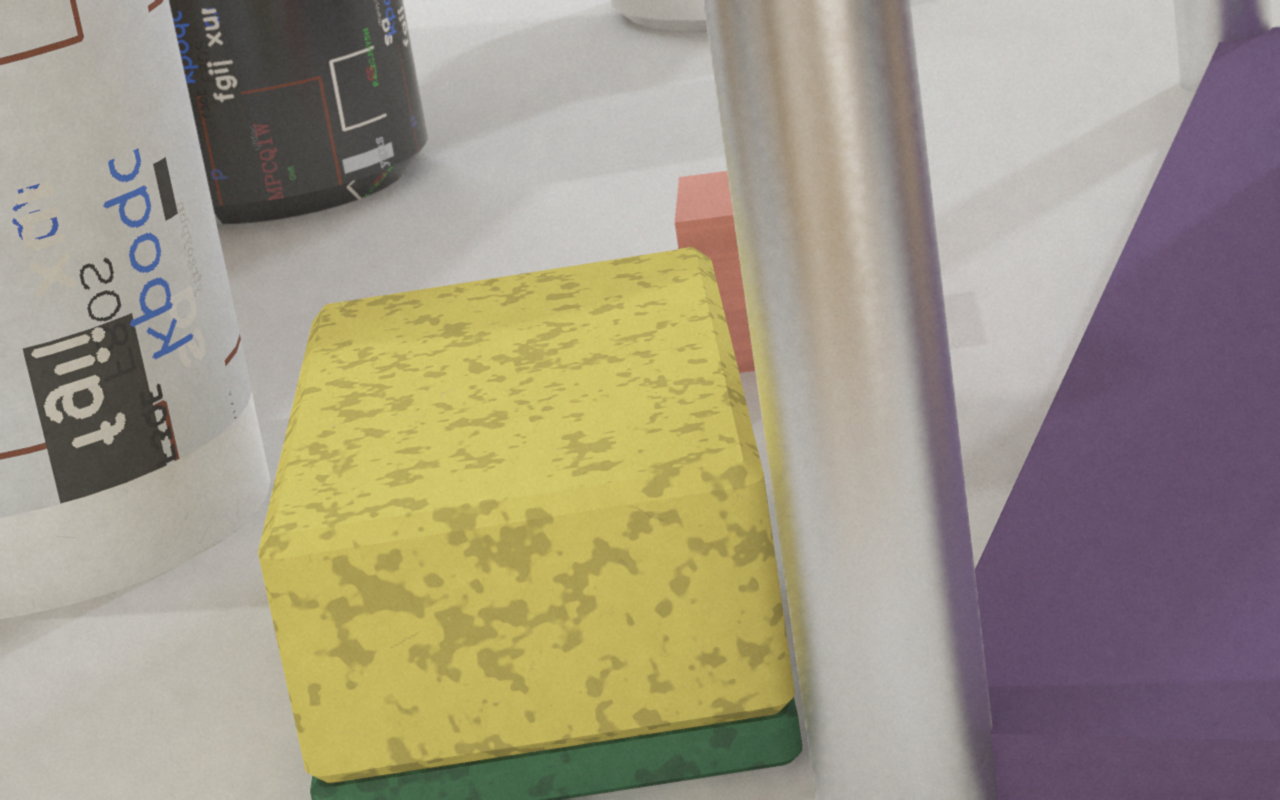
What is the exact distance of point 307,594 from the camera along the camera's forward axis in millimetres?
279

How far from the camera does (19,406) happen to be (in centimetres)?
35.3

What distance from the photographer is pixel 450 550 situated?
278 millimetres

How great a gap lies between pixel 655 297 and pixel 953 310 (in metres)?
0.102

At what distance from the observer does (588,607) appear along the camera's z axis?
0.281m

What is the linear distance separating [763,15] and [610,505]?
6.4cm

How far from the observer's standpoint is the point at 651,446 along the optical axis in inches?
11.28

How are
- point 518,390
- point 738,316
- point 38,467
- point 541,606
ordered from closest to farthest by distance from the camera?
point 541,606
point 518,390
point 38,467
point 738,316

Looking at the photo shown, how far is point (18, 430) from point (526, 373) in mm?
82

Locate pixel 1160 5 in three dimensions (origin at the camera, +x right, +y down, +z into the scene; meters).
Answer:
(0.122, -0.092, 0.605)

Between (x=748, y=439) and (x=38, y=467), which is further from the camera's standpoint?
(x=38, y=467)

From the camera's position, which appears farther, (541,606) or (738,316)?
(738,316)

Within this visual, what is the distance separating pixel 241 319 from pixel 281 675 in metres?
0.159

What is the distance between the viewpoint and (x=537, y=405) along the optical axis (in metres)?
0.304

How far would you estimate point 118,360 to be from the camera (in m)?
0.359

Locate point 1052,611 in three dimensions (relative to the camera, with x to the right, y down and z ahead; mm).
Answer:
(47, 24, 292)

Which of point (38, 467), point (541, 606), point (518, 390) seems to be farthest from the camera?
point (38, 467)

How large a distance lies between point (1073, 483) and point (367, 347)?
92mm

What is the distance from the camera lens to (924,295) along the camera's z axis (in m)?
0.248

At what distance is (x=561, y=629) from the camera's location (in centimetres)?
28.2

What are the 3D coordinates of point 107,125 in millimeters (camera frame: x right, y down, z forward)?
(-73, -38, 353)
